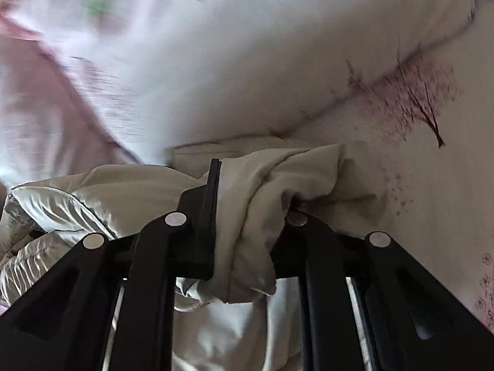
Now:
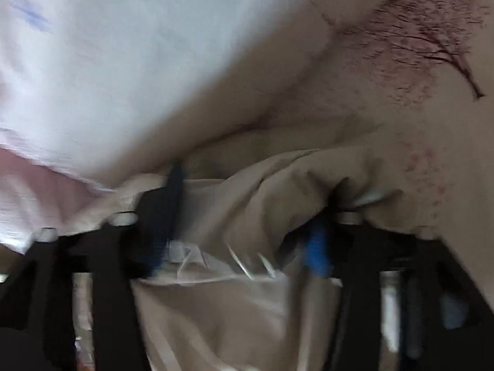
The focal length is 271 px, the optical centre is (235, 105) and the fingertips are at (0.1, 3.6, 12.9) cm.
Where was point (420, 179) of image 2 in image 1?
[388, 193]
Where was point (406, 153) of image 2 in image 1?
[381, 174]
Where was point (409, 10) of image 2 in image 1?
[406, 84]
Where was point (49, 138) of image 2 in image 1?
[131, 82]
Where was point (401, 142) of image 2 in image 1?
[379, 166]
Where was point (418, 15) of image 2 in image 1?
[411, 88]
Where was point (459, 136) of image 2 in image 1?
[423, 169]
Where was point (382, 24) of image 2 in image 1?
[385, 90]
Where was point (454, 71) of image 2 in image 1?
[427, 126]
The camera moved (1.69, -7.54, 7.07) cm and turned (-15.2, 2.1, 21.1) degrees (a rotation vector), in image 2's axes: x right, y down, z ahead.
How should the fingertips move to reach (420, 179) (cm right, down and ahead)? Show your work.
In image 1: (388, 193)
Lens distortion: too large to triangulate
Depth by eye ≈ 12.5 cm
Right of the camera ≈ 10.7 cm
Down from the camera ≈ 4.3 cm
Offset = (right, down, depth) - fingertips = (10.7, 4.3, 12.5) - (0.1, 3.6, 12.9) = (10.6, 0.7, -0.4) cm
Between the fingers? no
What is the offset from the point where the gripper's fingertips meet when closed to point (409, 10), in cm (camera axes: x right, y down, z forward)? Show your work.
In image 1: (406, 84)
Lens distortion: large, but it has little effect on this depth
Without the rotation = (406, 84) rotated by (15.2, -2.1, -21.1) degrees = (373, -53)
Disparity in y = -53 - 10 = -63 px
Pixels from centre = -53 - 105 = -158 px
Depth = (focal length * move down - pixels from centre * move ahead) / disparity = (271 * (-7.54) - (-158) * 7.07) / (-63) = (-2043.34 - (-1117.06)) / (-63) = -926.28 / (-63) = 14.7 cm
Right of the camera ≈ 11.8 cm
Down from the camera ≈ -6.4 cm
Offset = (right, down, depth) - fingertips = (11.8, -6.4, 14.7) - (0.1, 3.6, 12.9) = (11.7, -10.0, 1.8) cm
Between the fingers? no
